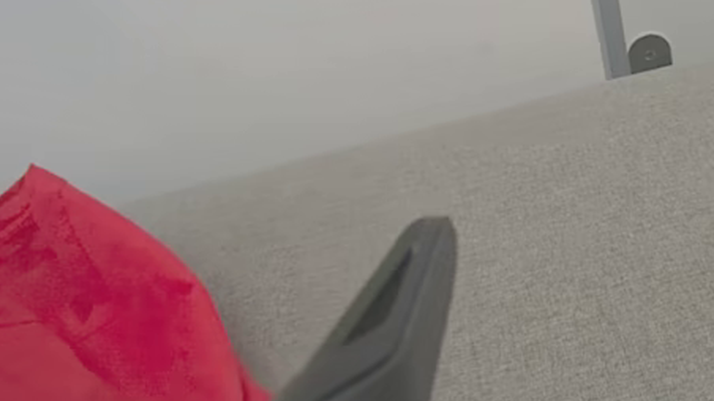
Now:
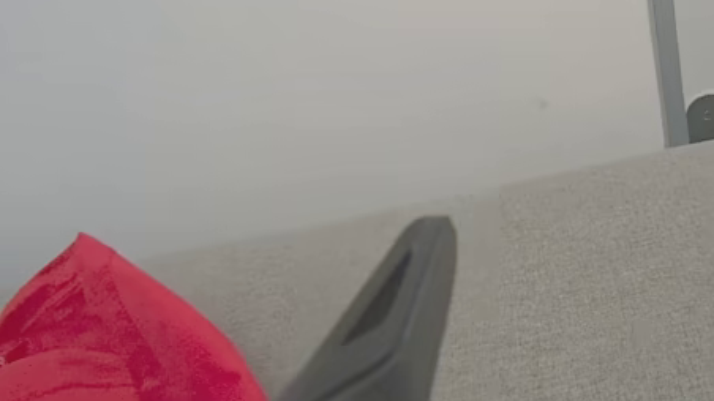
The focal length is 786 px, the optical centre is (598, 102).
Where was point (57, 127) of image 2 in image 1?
[1, 86]
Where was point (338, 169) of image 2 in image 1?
[287, 118]
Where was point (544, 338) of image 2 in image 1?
[480, 251]
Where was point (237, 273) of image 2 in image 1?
[187, 213]
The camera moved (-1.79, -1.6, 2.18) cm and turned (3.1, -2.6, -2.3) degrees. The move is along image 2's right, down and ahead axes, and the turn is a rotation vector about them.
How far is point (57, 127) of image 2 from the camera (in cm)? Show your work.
In image 1: (1, 86)
Lens distortion: too large to triangulate
Estimated depth ≈ 57.3 cm
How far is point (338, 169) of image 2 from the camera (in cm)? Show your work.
In image 1: (287, 118)
Lens distortion: small
Corrected for the turn = (287, 118) rotated by (-3.1, 2.6, 2.3) degrees = (326, 148)
Parallax in y = 148 − 169 = -21 px
Pixels from centre = 148 − 102 = 46 px
Depth = (focal length × move down − pixels from centre × move ahead) / parallax = (786 × (-1.6) − 46 × 2.18) / (-21) = (-1257.6 − 100.28) / (-21) = -1357.88 / (-21) = 64.7 cm
